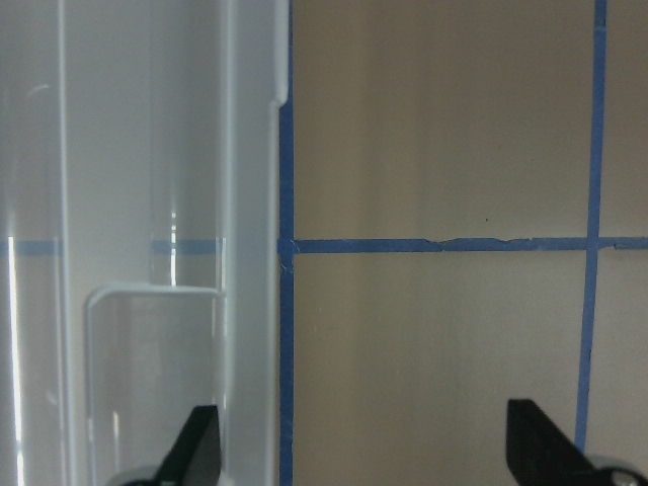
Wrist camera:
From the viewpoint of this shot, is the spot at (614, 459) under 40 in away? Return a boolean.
True

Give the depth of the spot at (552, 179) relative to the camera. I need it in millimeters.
358 mm.

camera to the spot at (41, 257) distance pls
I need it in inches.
12.4 in.

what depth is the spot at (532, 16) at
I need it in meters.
0.342 m.

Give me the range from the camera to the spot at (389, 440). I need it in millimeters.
362 mm.

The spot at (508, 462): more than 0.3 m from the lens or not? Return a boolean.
False

